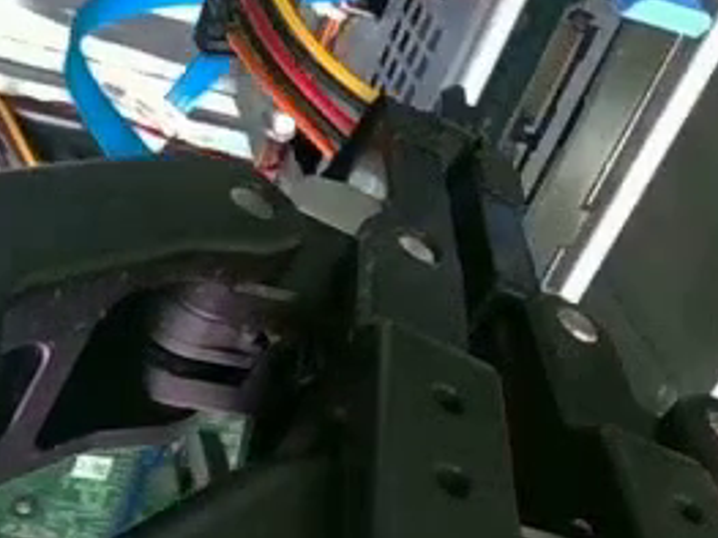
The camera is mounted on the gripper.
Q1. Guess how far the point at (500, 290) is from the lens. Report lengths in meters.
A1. 0.128 m.

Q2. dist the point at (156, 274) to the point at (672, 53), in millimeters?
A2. 134 mm.

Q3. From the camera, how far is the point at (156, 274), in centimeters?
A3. 9.8 cm.

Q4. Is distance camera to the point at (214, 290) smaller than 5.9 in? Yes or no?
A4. Yes.

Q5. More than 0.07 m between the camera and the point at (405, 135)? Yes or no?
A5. Yes.

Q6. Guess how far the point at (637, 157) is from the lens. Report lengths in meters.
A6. 0.209 m.

